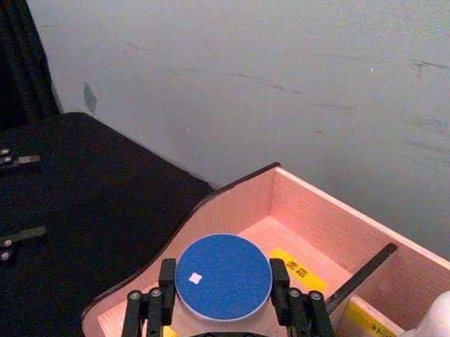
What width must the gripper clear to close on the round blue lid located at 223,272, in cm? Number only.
4.5
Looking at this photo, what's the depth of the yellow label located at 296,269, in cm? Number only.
24.1
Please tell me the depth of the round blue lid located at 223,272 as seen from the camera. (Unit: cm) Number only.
14.6
